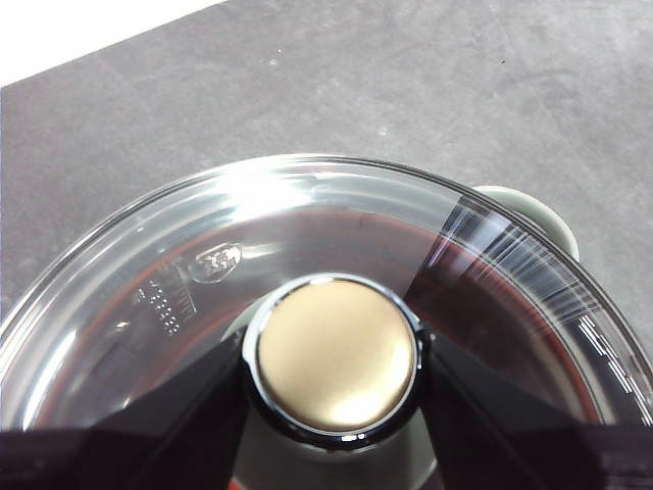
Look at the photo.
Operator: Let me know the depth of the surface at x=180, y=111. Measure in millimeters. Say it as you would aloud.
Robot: four hundred fifty-six millimetres
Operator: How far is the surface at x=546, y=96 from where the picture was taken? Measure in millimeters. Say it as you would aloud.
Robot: four hundred ninety-three millimetres
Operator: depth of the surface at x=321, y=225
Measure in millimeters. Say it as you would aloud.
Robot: two hundred twenty-nine millimetres
